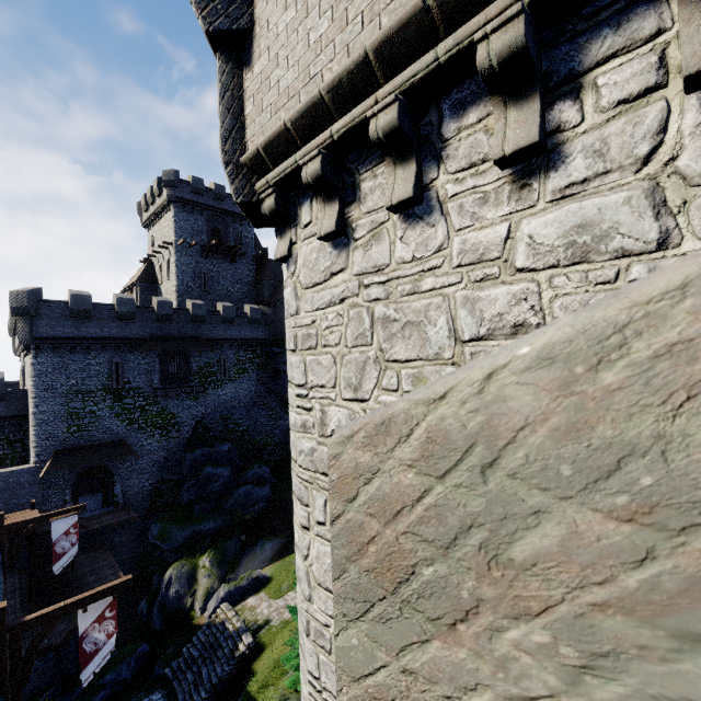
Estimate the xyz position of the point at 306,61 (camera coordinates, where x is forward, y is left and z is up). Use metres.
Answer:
(3.67, 0.46, 3.03)

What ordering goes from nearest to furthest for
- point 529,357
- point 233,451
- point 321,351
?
point 529,357, point 321,351, point 233,451

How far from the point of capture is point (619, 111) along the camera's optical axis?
2.13 m

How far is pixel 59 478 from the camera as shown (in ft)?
87.0

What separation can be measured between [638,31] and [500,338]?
1.97m

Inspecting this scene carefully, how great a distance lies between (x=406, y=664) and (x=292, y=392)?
4.05 m

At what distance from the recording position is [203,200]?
40.5 m

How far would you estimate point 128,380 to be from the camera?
3000 centimetres

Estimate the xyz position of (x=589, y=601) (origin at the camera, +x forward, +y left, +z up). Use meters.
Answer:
(0.51, -0.35, -0.37)

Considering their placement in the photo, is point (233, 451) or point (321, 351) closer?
point (321, 351)

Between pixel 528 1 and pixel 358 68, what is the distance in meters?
1.42

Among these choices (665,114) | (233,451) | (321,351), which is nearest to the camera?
(665,114)

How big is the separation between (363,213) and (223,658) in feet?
79.7

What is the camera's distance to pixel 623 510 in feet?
1.58

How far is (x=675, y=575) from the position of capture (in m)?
0.45

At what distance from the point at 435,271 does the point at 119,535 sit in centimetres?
3624

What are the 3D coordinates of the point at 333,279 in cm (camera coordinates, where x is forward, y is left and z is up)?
(399, 19, 80)

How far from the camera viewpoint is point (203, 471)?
3067 cm

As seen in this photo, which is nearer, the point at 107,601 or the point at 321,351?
the point at 321,351

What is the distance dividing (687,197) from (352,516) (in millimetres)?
2465

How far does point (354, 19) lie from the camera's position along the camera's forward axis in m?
3.17

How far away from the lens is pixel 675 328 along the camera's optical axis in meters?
0.44

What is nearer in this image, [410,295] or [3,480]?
[410,295]
